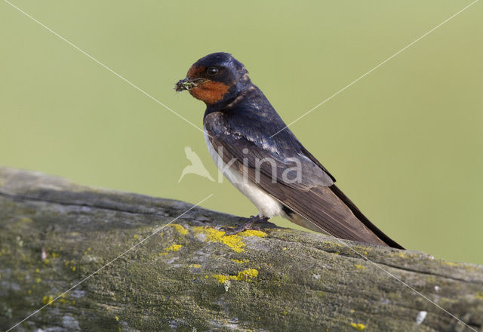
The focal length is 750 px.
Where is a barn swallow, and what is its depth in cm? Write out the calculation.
Pixel: (269, 156)
Edge pixels: (190, 68), (394, 247)
Size in the image = √((394 - 190)² + (247 - 68)²) = 271 px
Physical size ≈ 14.8 cm
Distance = focal length × physical size / size in the image = 750 × 14.8 / 271 = 41.0 cm
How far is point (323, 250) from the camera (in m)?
0.30
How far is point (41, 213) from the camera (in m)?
0.34
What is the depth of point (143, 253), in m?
0.32
